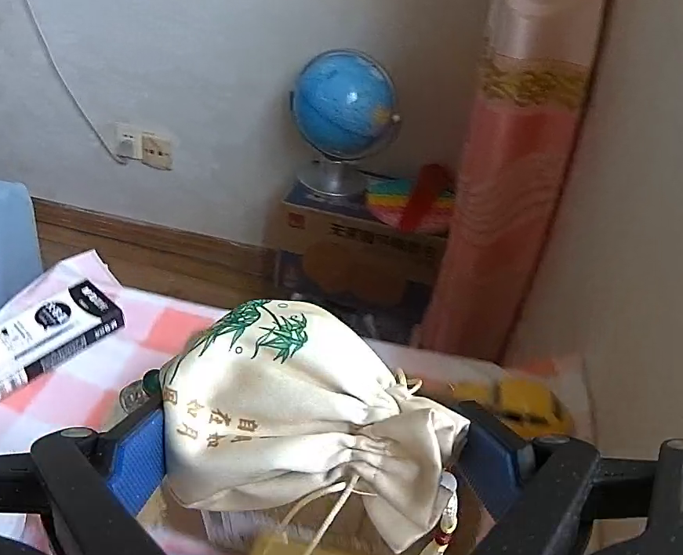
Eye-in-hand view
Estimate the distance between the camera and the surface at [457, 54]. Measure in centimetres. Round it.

112

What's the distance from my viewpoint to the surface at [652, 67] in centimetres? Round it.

50

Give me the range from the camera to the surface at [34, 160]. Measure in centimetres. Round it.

148

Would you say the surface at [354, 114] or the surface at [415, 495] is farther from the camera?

surface at [354, 114]

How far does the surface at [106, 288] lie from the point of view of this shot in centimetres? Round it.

57

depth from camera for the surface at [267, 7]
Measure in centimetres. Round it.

114

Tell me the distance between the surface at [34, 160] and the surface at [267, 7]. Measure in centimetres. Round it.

84

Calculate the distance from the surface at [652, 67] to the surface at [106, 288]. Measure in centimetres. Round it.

60

